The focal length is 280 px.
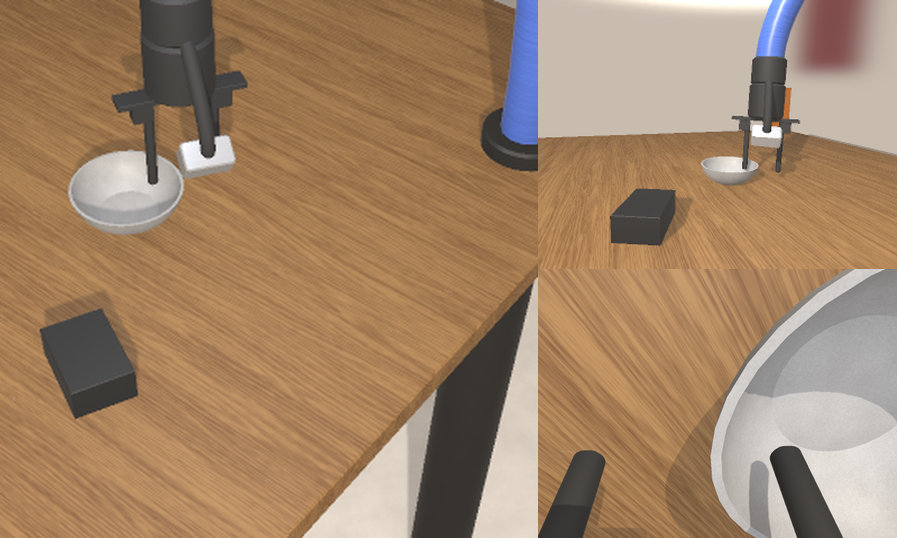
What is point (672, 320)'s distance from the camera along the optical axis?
9.0 centimetres

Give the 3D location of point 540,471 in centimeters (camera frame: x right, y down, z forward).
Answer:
(-7.9, 3.1, 11.8)

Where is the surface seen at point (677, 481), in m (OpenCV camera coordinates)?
(-0.019, 0.037, 0.132)

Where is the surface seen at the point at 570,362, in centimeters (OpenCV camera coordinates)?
(-5.1, -1.4, 9.3)

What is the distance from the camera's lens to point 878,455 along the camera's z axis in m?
0.12

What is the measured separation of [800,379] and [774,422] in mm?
20

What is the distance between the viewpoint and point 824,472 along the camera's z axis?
125 mm

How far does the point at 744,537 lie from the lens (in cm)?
16.2

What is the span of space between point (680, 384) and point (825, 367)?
0.171ft

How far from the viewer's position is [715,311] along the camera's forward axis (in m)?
0.09

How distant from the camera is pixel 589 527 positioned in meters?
0.14

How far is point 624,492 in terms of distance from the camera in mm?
132

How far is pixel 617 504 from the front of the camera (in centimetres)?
13.6

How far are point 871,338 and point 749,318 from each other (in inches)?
1.64

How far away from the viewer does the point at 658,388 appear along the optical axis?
103 millimetres
